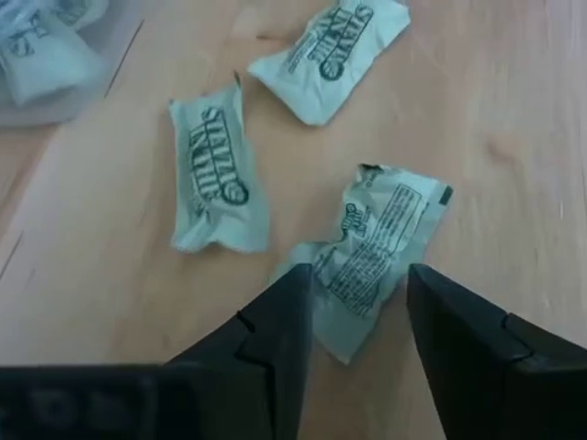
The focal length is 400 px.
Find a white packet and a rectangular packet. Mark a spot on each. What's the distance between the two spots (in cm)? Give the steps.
White packet: pixel (49, 61), depth ≈ 12.3 cm
Rectangular packet: pixel (311, 73), depth ≈ 13.1 cm
Gap in the image plane ≈ 8.1 cm
Depth gap = 13.1 - 12.3 = 0.8 cm
Straight-line distance = sqrt(gap in the image plane^2 + depth gap^2) = sqrt(8.1^2 + 0.8^2) = 8.1 cm
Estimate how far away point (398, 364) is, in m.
0.103
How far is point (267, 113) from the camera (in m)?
0.132
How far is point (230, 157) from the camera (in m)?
0.113
